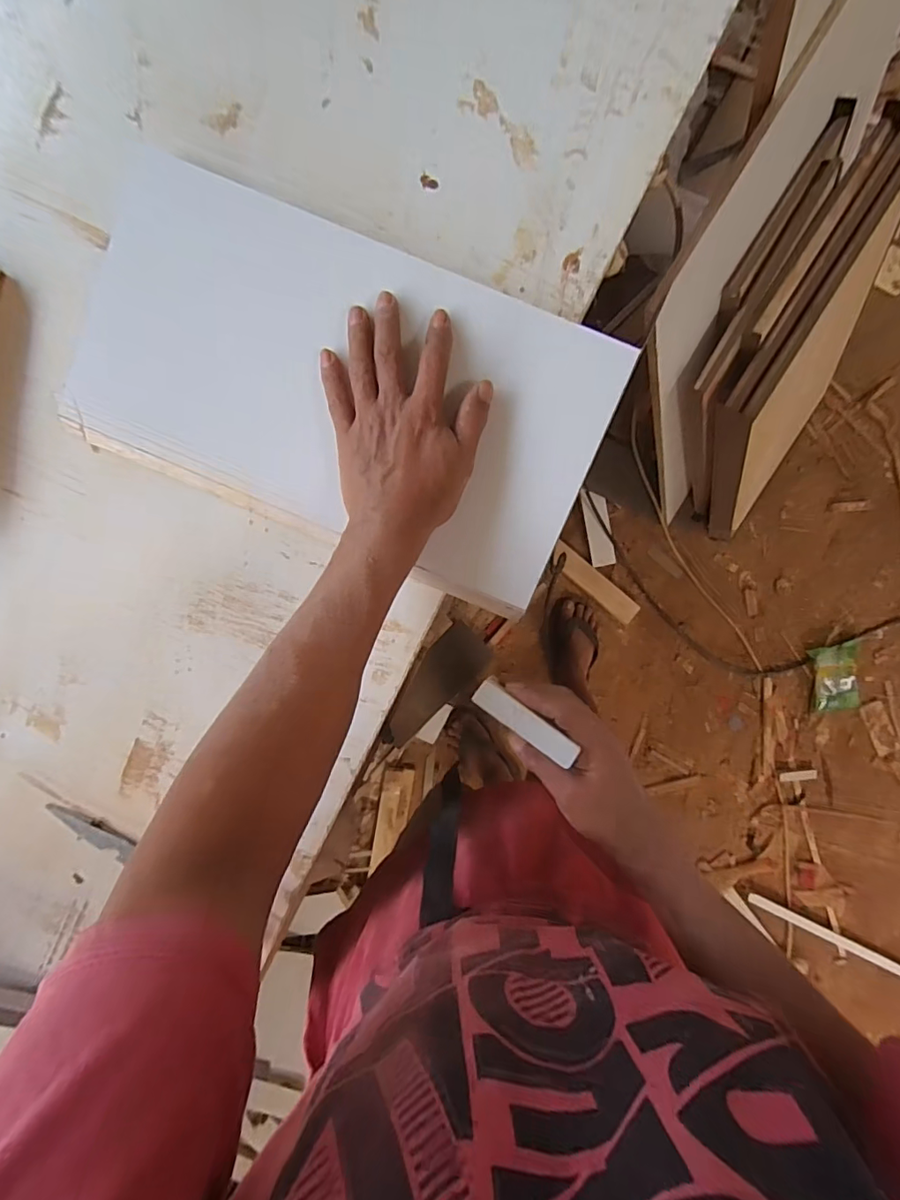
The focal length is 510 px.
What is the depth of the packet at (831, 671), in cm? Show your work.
Edges: (835, 644), (835, 712)
Real size ≈ 15.4 cm
Size in the image = 712 − 644 = 68 px
Distance from the camera = focal length × real size ÷ size in the image = 510 × 15.4 ÷ 68 = 115.5 cm
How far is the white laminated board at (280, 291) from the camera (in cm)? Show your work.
Edges: (95, 287), (583, 487)
Real size ≈ 38.3 cm
Size in the image = √((583 − 95)² + (487 − 287)²) = 527 px
Distance from the camera = focal length × real size ÷ size in the image = 510 × 38.3 ÷ 527 = 37.1 cm
